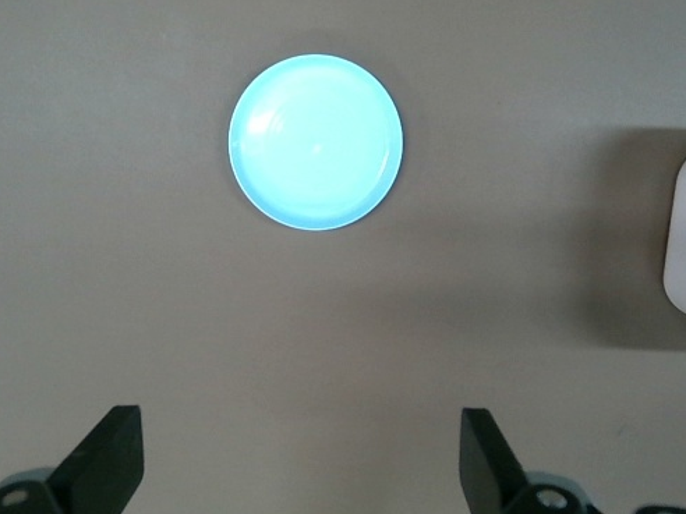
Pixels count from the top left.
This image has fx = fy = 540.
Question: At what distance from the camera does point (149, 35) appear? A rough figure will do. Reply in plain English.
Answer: In camera coordinates, point (149, 35) has a depth of 56cm.

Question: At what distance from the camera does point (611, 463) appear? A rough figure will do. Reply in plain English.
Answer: In camera coordinates, point (611, 463) has a depth of 67cm.

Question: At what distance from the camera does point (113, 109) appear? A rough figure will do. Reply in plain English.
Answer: In camera coordinates, point (113, 109) has a depth of 57cm.

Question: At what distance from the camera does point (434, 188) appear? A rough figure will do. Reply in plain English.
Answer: In camera coordinates, point (434, 188) has a depth of 60cm.

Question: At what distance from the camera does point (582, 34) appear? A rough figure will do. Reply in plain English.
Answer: In camera coordinates, point (582, 34) has a depth of 58cm.

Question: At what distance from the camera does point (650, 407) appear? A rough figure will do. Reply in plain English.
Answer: In camera coordinates, point (650, 407) has a depth of 66cm.

